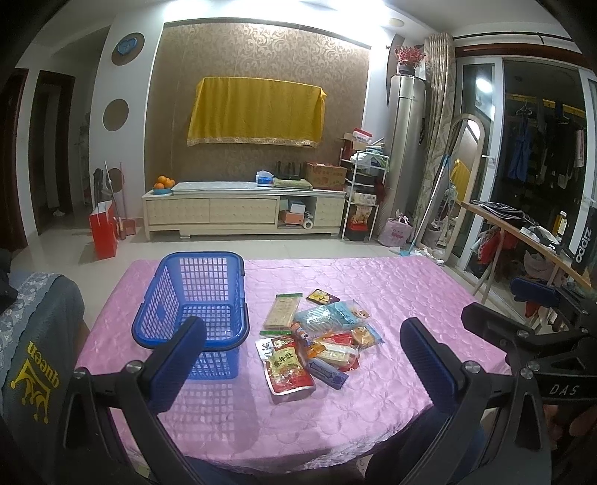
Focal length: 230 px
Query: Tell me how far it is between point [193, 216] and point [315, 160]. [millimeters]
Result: 1146 mm
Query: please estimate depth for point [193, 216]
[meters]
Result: 1.545 m
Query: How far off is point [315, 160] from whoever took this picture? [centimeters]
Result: 194.3 cm
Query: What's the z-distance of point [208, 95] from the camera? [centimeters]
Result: 137.3 cm
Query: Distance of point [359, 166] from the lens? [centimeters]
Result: 170.9 cm
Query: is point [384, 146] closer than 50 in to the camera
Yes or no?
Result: no
